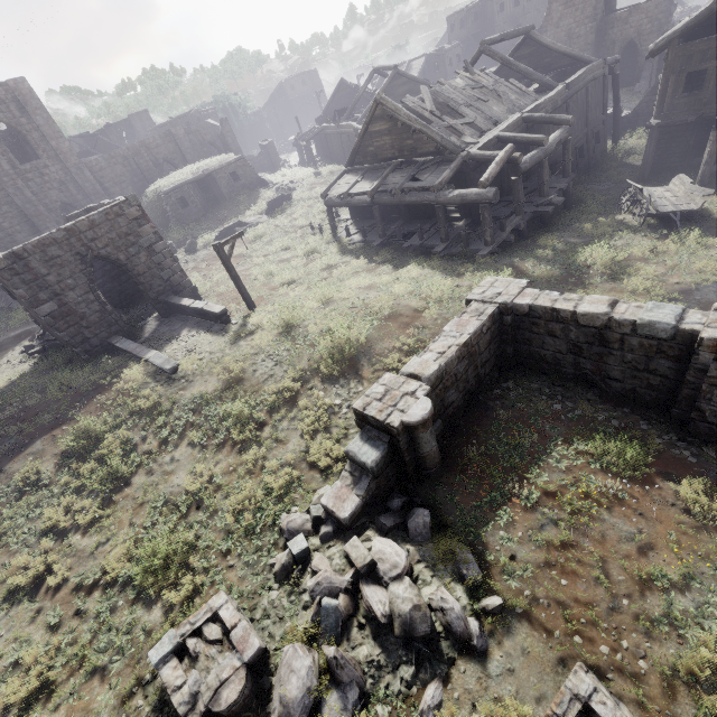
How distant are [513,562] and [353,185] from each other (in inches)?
792

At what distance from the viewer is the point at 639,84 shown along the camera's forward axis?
1325 inches

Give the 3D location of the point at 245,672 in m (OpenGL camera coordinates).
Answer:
(-1.76, -4.92, -5.61)

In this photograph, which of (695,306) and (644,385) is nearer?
(644,385)

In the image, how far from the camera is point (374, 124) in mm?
19297

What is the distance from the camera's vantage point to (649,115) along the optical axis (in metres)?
27.5

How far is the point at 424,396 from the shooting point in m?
7.62

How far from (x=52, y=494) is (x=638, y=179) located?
30373 millimetres

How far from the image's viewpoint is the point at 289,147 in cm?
5953

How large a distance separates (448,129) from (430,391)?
15961 mm

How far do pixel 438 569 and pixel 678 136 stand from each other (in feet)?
86.5

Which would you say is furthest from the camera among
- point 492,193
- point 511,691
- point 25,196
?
point 25,196

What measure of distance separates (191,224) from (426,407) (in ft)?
95.5

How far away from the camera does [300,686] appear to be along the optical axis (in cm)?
546

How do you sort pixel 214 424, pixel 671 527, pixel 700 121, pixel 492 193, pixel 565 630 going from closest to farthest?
pixel 565 630
pixel 671 527
pixel 214 424
pixel 492 193
pixel 700 121

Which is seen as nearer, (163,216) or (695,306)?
(695,306)

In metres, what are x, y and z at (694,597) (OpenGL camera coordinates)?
(5.26, -3.75, -5.62)

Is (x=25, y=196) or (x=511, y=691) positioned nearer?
(x=511, y=691)

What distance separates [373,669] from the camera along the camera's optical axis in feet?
18.3

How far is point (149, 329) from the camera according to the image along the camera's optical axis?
57.7 feet

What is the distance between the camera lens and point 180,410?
38.0 feet

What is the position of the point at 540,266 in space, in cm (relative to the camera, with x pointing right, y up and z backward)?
(722, 367, -1422)

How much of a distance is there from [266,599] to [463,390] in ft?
20.9
